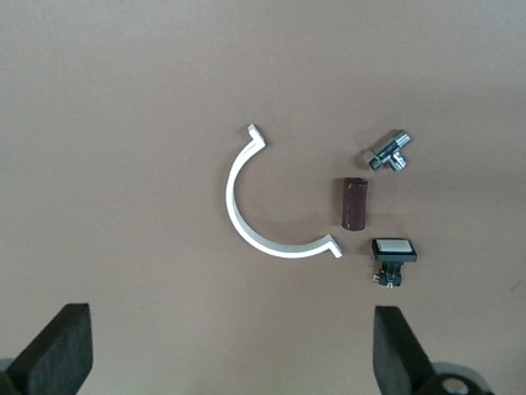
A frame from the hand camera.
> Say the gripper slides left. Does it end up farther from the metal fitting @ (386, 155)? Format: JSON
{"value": true}
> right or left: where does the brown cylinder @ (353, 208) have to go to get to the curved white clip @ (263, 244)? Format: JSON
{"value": "left"}
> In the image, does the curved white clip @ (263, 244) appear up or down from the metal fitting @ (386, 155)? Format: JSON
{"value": "down"}
